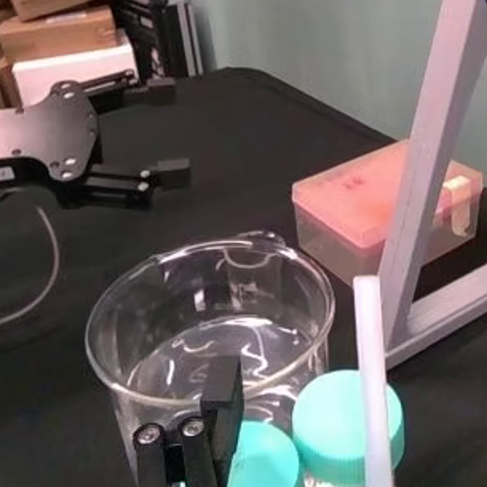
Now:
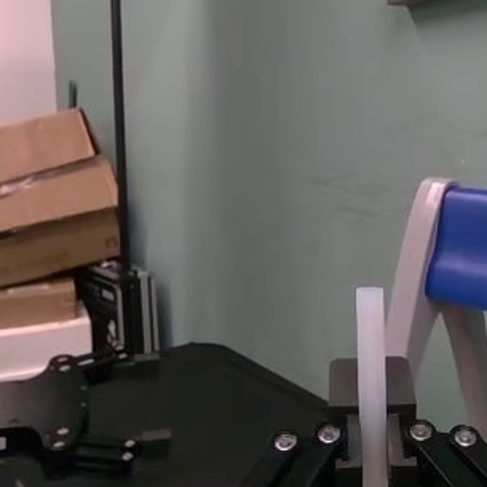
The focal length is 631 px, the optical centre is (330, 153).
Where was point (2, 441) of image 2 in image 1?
[9, 171]
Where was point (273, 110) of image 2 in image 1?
out of view
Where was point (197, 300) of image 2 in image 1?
[236, 26]
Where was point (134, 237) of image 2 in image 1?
out of view
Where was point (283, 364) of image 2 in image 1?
[325, 88]
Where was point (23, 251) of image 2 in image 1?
out of view
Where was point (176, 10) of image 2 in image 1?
out of view
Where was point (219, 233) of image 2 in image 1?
out of view
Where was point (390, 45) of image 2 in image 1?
out of view
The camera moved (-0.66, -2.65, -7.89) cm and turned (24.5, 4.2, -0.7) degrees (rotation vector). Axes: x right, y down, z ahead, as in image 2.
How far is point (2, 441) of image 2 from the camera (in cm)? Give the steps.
Same point in image 1: (9, 171)
Lens distortion: small
Without the rotation = (9, 171) rotated by (-24.5, -4.2, 0.7) degrees = (-96, 465)
Disparity in x = -96 − 2 = -98 px
Pixels from centre = -96 − 330 = -426 px
Depth = (focal length × move right − pixels from centre × move ahead) ÷ disparity = (631 × (-0.66) − (-426) × (-7.89)) ÷ (-98) = (-416.46 − 3361.14) ÷ (-98) = -3777.6 ÷ (-98) = 38.5 cm
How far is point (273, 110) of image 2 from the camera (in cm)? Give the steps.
Same point in image 1: out of view, so can't triangulate
Depth by eye ≈ 124.8 cm
